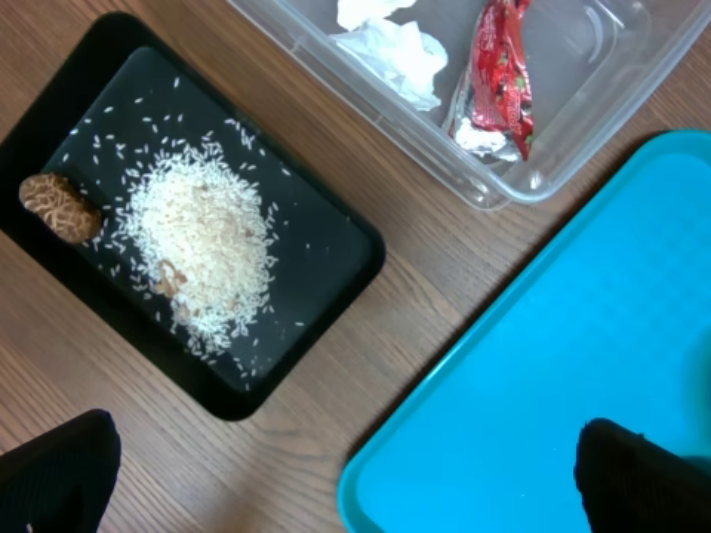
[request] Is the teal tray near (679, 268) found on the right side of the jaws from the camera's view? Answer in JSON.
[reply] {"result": true}
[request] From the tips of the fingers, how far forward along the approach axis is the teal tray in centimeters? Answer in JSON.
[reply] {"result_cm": 26.4}
